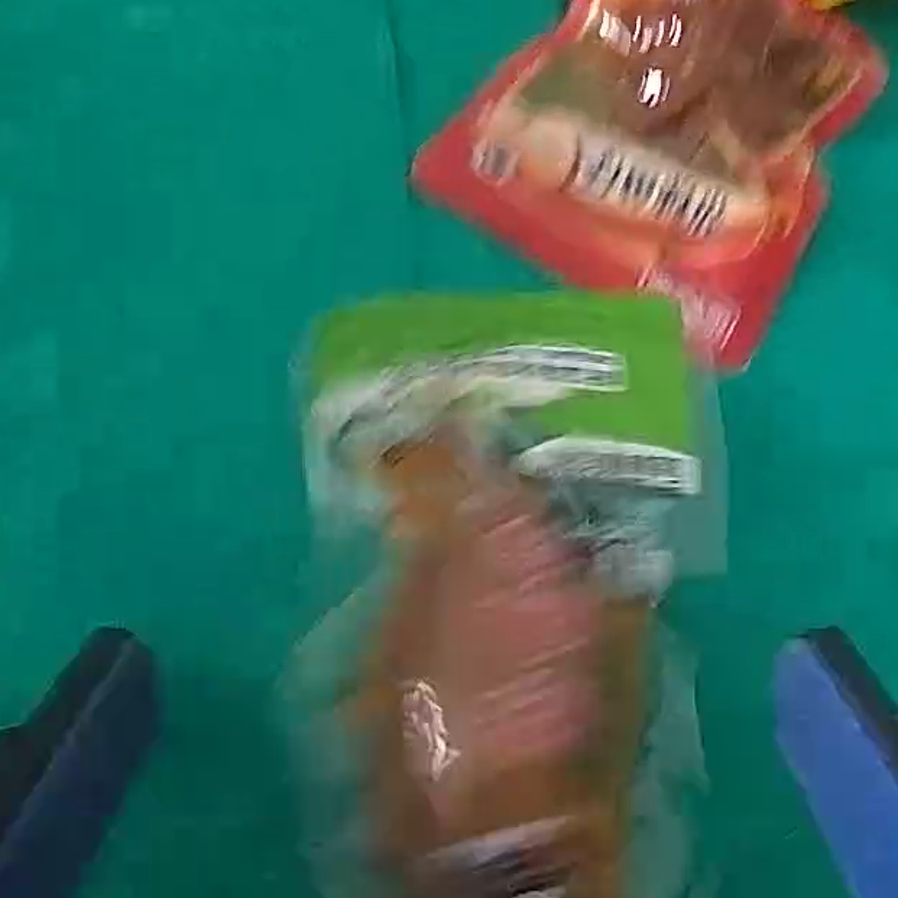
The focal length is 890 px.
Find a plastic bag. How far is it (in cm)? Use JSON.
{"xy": [493, 719], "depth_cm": 10.1}
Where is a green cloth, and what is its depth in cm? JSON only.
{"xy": [91, 112], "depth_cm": 17.2}
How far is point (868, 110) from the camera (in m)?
0.203
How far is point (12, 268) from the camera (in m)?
0.152
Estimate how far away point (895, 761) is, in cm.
8.0
